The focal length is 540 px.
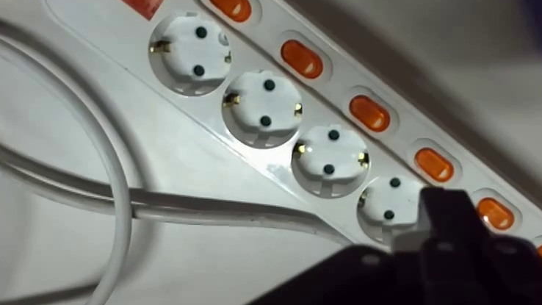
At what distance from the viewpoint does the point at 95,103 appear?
12.63 inches

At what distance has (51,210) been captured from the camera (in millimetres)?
344

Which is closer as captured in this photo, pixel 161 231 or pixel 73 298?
pixel 161 231

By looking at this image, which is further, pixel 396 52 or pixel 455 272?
pixel 396 52

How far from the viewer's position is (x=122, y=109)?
1.048 ft

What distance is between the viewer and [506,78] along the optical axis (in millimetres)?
281

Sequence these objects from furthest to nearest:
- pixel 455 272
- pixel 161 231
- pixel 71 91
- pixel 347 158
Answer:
pixel 161 231 → pixel 71 91 → pixel 347 158 → pixel 455 272

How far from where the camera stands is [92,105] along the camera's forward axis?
0.32 metres

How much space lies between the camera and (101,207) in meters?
0.32

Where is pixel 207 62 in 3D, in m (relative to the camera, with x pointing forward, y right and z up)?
(0.282, -0.031, 0.046)

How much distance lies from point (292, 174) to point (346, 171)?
31 millimetres

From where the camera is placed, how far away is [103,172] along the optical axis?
0.33m

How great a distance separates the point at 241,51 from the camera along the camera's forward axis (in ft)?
0.85

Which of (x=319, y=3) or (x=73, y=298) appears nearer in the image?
(x=319, y=3)

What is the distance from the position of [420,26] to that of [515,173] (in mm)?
101

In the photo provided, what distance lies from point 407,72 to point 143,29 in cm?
13.5

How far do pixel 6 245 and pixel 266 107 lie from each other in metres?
0.19

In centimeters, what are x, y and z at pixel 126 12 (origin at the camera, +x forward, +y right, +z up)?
(26.3, -6.5, 6.5)

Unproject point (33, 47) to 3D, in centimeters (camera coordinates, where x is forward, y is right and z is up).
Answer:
(31.5, -12.6, 5.7)

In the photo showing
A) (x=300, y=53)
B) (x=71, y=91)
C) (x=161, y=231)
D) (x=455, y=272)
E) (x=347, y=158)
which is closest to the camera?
(x=455, y=272)

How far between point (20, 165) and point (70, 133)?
3.7 centimetres

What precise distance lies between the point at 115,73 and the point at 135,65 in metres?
0.05

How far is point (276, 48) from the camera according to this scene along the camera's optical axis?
0.856ft
